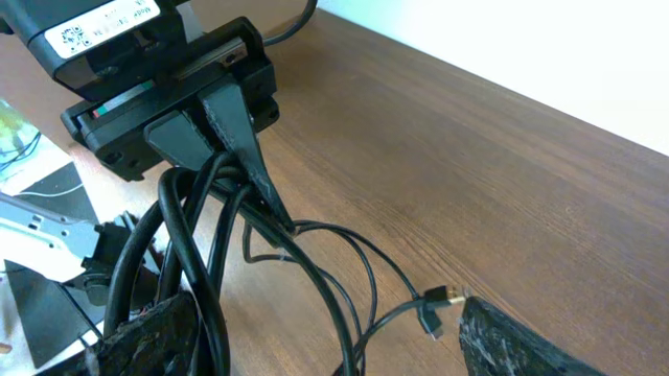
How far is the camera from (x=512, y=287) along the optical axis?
18.39 inches

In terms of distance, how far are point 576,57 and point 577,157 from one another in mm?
169

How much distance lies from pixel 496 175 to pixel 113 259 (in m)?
0.591

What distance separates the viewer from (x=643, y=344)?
404 millimetres

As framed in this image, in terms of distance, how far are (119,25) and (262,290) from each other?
0.477 m

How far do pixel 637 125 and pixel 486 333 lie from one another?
0.688m

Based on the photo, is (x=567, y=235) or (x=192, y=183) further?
(x=567, y=235)

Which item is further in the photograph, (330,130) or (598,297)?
(330,130)

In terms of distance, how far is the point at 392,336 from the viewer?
1.495 feet

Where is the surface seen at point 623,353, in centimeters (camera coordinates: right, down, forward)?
(34.8, 19.8, 40.1)

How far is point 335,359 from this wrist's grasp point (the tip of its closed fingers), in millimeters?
406

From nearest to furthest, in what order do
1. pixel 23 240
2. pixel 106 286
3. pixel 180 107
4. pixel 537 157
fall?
1. pixel 180 107
2. pixel 23 240
3. pixel 106 286
4. pixel 537 157

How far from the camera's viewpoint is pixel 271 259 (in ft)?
1.823

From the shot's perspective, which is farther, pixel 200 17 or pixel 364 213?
pixel 200 17

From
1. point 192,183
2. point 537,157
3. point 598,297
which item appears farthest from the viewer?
point 537,157

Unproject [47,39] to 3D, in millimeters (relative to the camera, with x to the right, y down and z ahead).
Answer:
(-79, -41, 94)

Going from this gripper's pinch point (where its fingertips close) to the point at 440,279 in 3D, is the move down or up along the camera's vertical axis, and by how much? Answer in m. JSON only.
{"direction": "down", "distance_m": 0.099}

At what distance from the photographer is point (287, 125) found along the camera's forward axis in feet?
2.459

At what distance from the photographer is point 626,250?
472 millimetres

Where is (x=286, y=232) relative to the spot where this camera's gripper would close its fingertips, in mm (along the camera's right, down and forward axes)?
(-22, -12, 76)

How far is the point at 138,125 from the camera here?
6.03 inches

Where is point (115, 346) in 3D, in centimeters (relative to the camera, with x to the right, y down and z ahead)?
(-4.0, 3.0, 6.3)

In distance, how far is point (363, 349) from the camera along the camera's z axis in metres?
0.438

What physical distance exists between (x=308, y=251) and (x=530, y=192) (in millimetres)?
375

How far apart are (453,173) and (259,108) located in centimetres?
46.8

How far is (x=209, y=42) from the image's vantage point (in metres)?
0.169

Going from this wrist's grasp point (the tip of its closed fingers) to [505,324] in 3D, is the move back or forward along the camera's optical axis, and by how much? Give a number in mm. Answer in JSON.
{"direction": "back", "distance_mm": 21}
